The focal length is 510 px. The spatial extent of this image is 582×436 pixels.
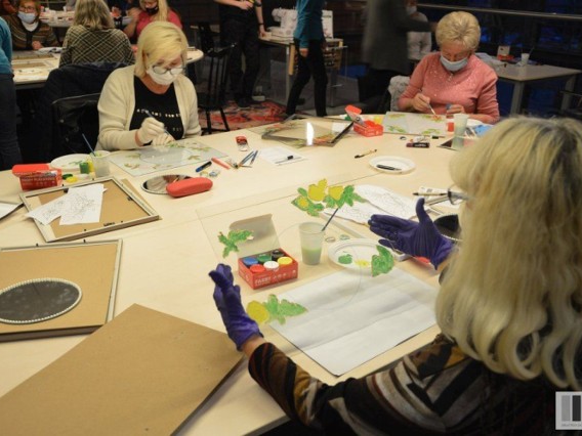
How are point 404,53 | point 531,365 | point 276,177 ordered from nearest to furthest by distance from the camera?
point 531,365, point 276,177, point 404,53

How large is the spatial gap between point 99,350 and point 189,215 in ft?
2.14

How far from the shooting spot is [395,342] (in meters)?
1.06

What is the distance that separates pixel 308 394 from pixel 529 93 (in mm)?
4984

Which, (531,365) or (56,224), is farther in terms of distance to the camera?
(56,224)

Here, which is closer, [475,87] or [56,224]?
[56,224]

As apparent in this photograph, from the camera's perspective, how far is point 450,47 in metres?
2.64

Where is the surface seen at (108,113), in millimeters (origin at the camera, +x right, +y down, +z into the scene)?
(-789, -453, 2211)

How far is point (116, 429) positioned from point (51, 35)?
4.60 metres

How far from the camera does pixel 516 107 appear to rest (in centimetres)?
408

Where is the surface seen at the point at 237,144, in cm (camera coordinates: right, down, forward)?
(-24, -32, 224)

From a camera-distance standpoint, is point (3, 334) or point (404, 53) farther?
point (404, 53)

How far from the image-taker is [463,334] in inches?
29.6

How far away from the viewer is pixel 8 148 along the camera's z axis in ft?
9.93

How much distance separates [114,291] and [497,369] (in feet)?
2.80

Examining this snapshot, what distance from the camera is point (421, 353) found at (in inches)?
31.5

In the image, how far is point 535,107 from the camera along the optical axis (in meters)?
5.22

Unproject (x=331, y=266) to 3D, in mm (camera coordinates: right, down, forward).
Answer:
(106, 127, 1334)

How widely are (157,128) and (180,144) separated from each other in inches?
7.5

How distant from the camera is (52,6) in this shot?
679 centimetres

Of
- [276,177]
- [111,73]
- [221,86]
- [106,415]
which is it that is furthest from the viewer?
[221,86]

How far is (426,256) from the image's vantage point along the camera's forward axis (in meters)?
1.32

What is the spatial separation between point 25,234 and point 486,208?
1277mm
